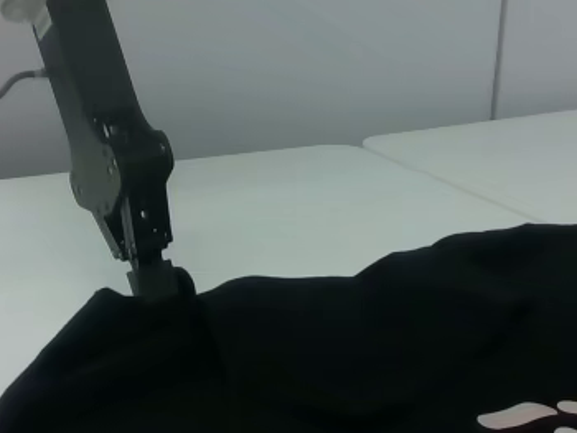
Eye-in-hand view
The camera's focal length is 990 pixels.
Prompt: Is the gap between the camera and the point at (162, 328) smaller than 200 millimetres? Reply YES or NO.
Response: NO

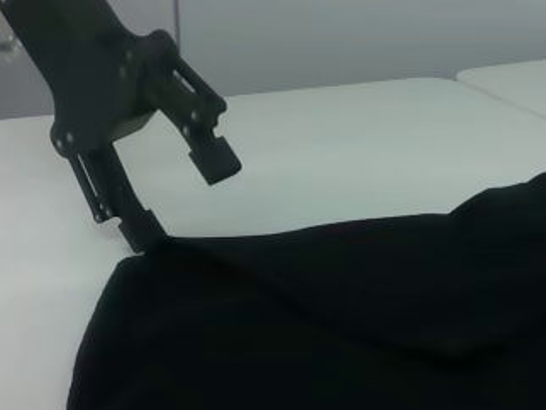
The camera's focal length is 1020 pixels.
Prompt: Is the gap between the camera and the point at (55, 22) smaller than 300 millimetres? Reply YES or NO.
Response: NO

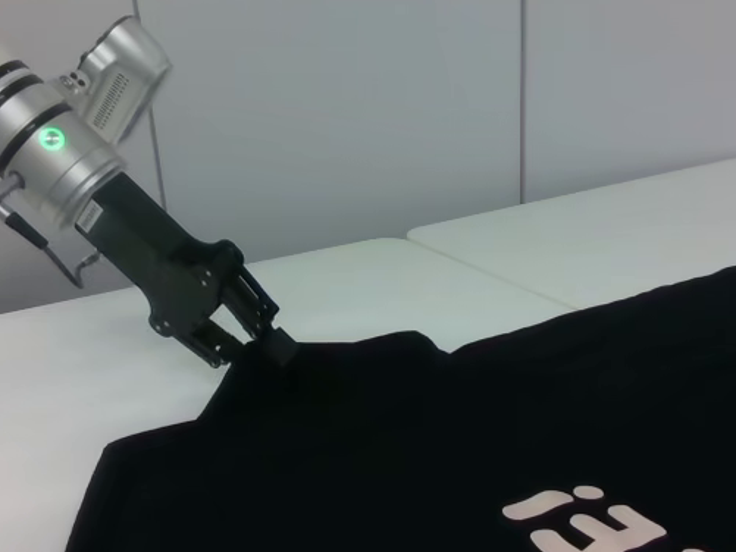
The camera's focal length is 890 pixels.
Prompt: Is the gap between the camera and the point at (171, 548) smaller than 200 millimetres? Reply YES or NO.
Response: NO

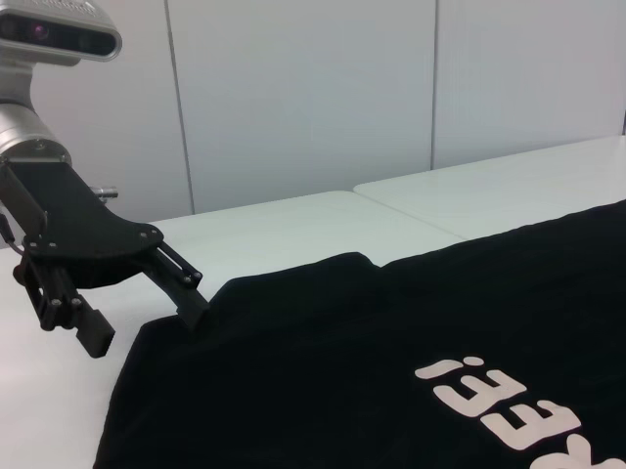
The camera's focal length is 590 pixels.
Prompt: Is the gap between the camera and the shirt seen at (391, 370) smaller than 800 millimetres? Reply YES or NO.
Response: YES

